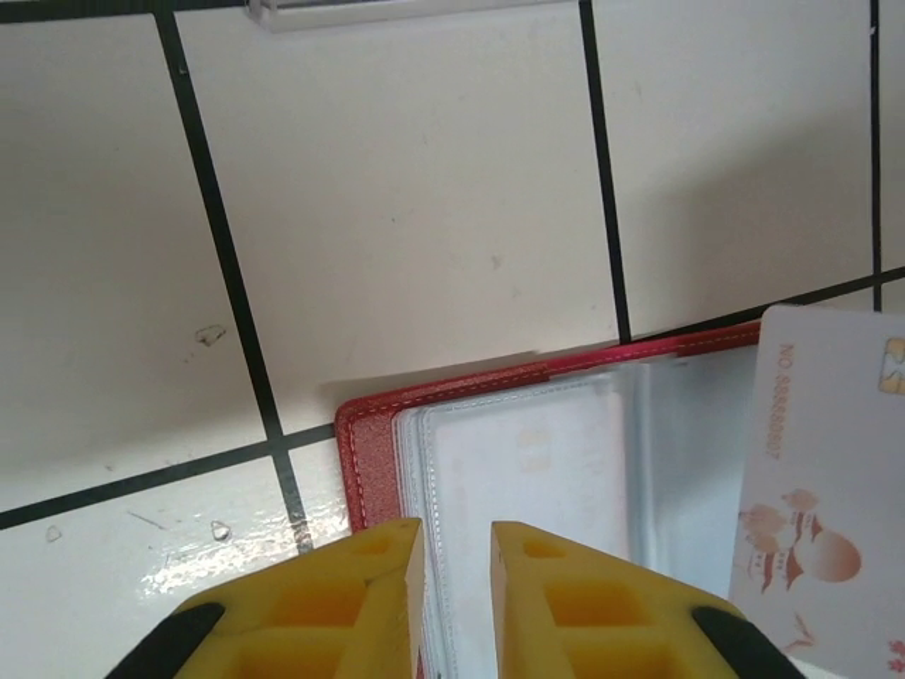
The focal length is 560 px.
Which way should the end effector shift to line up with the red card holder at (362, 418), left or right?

left

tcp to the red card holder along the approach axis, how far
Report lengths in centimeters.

4.7 centimetres

